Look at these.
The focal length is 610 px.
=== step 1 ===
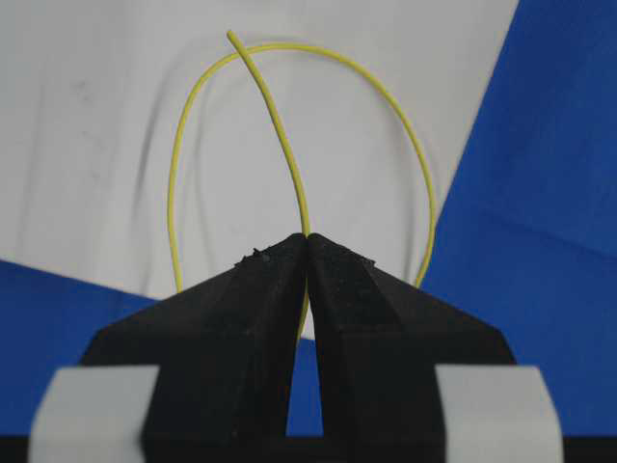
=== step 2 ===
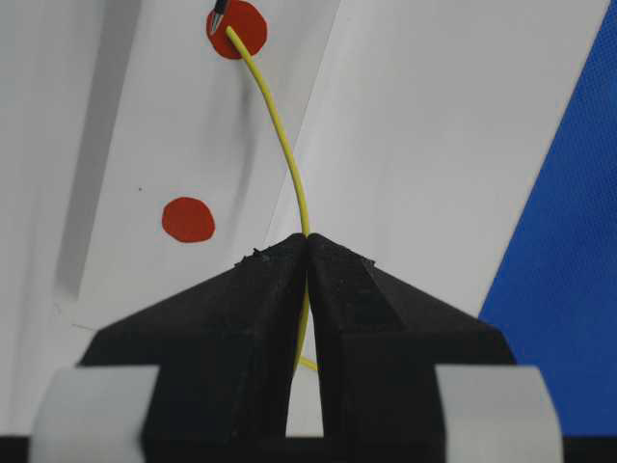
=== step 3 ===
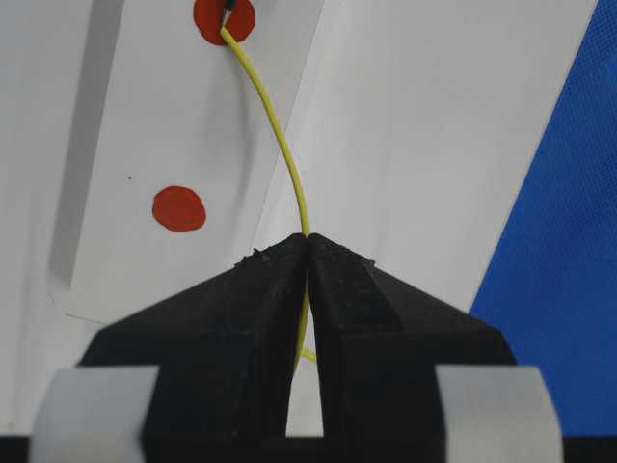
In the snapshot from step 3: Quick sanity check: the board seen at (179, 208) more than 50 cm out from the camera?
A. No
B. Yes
A

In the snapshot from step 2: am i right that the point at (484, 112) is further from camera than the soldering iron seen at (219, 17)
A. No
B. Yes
B

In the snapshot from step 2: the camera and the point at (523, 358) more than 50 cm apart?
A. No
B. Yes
A

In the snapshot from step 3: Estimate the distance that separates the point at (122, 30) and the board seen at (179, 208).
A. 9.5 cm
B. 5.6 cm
B

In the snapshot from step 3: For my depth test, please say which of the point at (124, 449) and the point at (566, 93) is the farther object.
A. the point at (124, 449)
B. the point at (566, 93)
B

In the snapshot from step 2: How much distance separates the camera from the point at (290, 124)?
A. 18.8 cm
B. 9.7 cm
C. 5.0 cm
A

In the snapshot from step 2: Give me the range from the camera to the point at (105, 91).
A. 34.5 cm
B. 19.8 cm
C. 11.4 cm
B

